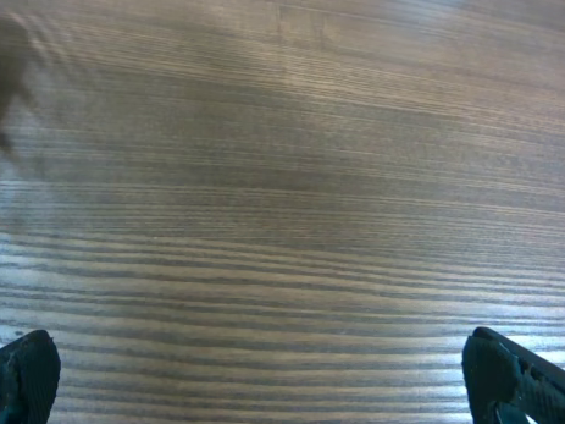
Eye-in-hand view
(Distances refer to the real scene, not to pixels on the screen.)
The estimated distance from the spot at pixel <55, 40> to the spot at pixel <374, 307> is 10.3 in.
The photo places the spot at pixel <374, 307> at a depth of 8.6 in.
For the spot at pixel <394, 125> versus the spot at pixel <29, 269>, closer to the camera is the spot at pixel <29, 269>.
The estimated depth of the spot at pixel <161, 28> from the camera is 11.1 in.
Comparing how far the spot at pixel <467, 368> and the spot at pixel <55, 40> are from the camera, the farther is the spot at pixel <55, 40>.
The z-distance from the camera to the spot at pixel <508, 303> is 9.5 in.
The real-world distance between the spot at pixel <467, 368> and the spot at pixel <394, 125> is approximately 9.0 in.
